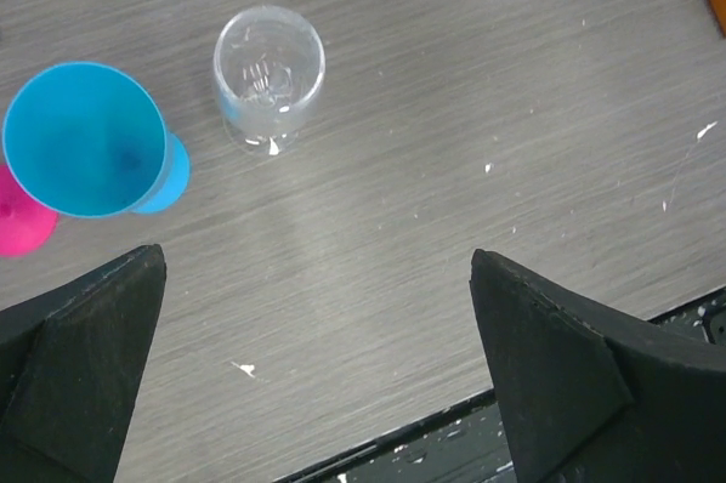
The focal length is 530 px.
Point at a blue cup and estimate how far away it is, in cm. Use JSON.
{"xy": [98, 160], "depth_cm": 36.8}
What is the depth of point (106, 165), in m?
0.373
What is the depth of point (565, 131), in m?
0.494
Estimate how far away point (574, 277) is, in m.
0.490
